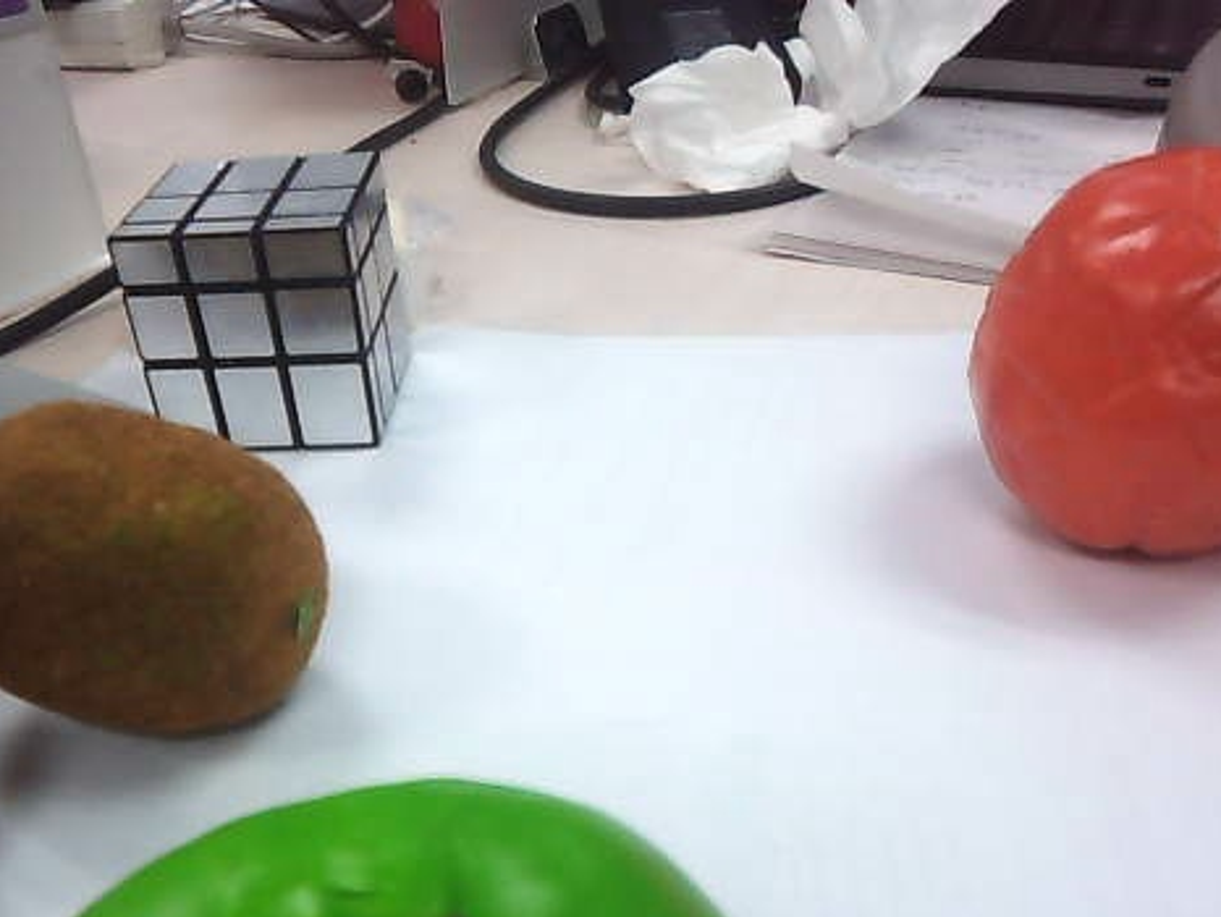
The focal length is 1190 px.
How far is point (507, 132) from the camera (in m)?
0.518
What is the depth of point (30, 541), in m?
0.196
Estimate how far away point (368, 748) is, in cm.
22.0
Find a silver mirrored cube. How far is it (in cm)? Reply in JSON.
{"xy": [255, 263], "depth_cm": 28.1}
